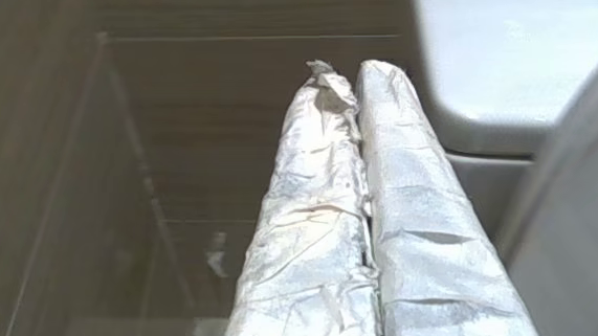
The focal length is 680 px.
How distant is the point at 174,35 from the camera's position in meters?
0.671

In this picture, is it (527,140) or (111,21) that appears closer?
(527,140)

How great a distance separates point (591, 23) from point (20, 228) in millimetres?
434

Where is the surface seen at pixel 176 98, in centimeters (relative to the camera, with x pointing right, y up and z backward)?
(-13.7, 7.7, -74.2)

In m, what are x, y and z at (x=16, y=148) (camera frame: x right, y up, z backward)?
(-0.220, 0.016, -0.521)

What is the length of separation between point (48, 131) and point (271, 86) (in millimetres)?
247

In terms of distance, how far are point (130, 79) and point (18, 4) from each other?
0.209m

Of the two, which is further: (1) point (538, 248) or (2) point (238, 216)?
(2) point (238, 216)

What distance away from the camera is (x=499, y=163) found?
37.1 cm

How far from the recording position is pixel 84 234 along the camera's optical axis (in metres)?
0.672

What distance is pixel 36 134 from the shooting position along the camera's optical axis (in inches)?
21.76

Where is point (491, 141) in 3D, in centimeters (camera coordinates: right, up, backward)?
(10.3, 1.5, -36.9)

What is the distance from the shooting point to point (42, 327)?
1.869 feet

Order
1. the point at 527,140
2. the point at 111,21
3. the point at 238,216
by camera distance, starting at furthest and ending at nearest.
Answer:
1. the point at 238,216
2. the point at 111,21
3. the point at 527,140

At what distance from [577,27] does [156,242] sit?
26.69 inches

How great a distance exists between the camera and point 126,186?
0.794 m

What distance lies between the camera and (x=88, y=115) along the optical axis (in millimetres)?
670

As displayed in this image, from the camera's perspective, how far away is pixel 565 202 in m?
0.358

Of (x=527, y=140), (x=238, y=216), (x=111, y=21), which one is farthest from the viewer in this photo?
(x=238, y=216)

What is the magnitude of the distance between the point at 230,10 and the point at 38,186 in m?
0.242

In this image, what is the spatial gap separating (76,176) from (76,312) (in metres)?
0.131

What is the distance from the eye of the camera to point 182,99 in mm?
745
